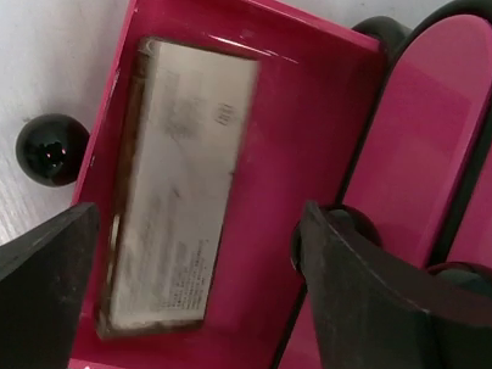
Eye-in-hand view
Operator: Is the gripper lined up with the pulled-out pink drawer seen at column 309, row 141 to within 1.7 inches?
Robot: No
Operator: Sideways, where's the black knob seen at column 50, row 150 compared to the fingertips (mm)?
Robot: Something like 60 millimeters left.
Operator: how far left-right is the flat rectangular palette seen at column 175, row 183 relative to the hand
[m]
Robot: That's 0.012 meters left.
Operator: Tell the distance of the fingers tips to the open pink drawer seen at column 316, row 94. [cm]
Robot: 11.8 centimeters in a straight line.
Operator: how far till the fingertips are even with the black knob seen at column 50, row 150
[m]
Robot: Approx. 0.039 meters.
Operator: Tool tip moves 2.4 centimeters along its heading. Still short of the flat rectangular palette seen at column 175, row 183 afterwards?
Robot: Yes
